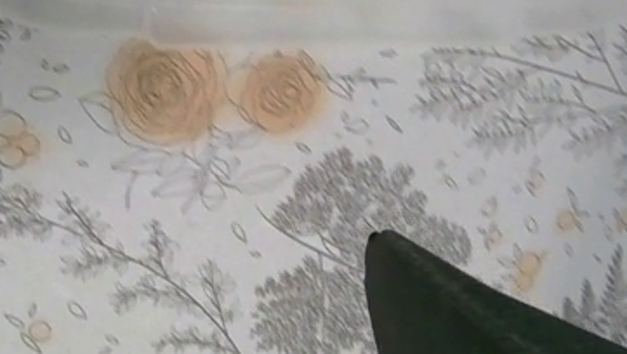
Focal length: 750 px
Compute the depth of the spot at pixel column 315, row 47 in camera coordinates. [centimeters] 25.9 cm.
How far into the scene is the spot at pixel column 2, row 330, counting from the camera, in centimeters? 23.5 cm.
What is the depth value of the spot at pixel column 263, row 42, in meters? 0.249 m.
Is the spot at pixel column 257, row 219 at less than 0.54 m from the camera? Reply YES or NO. YES.
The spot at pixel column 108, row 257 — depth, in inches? 9.7 in.
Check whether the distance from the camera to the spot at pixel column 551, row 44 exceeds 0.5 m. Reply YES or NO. NO.
